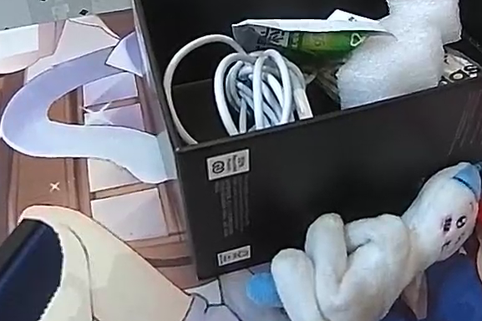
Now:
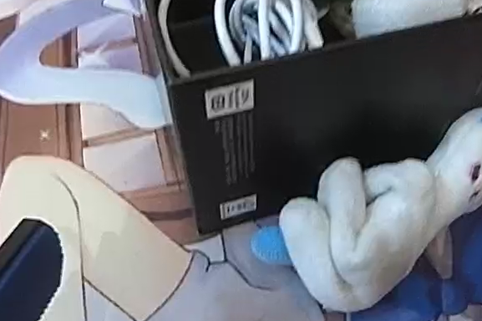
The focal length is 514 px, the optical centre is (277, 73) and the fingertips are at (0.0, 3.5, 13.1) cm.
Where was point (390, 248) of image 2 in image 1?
[369, 292]
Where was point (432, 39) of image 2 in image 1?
[408, 107]
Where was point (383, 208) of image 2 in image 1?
[363, 258]
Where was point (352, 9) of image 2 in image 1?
[336, 77]
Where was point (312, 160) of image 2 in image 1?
[300, 215]
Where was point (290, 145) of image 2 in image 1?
[280, 201]
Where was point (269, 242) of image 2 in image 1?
[261, 287]
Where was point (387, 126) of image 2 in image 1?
[367, 184]
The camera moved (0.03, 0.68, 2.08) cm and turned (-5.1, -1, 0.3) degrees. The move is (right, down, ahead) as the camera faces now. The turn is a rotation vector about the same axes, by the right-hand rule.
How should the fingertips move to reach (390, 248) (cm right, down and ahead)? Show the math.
In image 1: (369, 292)
Lens distortion: large, but it has little effect on this depth
Corrected for the turn = (369, 292) rotated by (5.1, 1, -0.3) degrees = (376, 240)
Disparity in x = 376 − 390 = -14 px
Pixels from centre = 376 − 277 = 99 px
Depth = (focal length × move right − pixels from centre × move ahead) / disparity = (514 × 0.03 − 99 × 2.08) / (-14) = (15.42 − 205.92) / (-14) = -190.5 / (-14) = 13.6 cm
Right of the camera ≈ 3.2 cm
Down from the camera ≈ 4.9 cm
From the fingertips = (right, down, depth) − fingertips = (3.2, 4.9, 13.6) − (0.0, 3.5, 13.1) = (3.2, 1.4, 0.5) cm
Between the fingers? maybe
